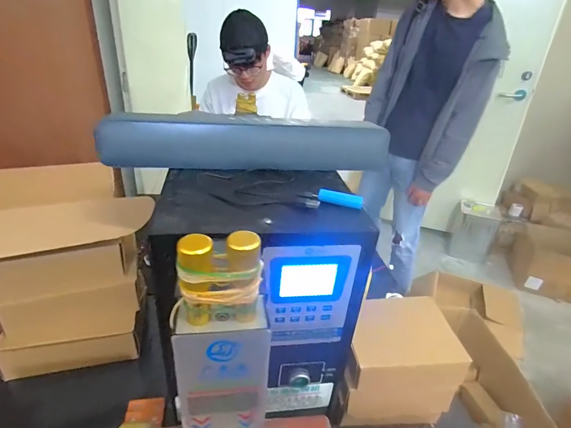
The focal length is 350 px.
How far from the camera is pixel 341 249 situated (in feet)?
1.22

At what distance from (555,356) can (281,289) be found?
1737mm

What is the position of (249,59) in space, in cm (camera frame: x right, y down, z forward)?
(-11.8, -49.9, 111.6)

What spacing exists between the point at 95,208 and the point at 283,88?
103.2 centimetres

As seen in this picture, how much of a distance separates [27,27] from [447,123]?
1.43 metres

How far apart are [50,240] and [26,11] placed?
92.0cm

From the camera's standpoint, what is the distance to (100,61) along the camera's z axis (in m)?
1.35

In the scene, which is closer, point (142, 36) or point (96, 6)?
point (96, 6)

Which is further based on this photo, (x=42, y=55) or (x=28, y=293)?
(x=42, y=55)

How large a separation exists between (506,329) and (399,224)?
60.6cm

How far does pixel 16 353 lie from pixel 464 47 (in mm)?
1458

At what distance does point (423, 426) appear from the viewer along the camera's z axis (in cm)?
55.1

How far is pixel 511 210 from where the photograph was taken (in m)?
2.29

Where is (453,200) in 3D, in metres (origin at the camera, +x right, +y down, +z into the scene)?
(1.089, -0.084, 2.253)

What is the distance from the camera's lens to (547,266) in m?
1.80

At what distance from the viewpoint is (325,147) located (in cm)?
48.3

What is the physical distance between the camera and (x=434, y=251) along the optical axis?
245.9 cm

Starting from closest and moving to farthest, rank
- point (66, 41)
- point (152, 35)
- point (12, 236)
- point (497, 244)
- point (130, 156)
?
point (130, 156) < point (12, 236) < point (66, 41) < point (152, 35) < point (497, 244)

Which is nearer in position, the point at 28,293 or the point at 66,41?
the point at 28,293

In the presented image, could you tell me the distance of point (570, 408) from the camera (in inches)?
47.91

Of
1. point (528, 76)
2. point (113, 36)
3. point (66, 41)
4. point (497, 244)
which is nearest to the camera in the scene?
point (66, 41)

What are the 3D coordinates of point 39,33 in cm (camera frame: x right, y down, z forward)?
(-77.5, -56.7, 107.6)

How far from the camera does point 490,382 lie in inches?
41.97
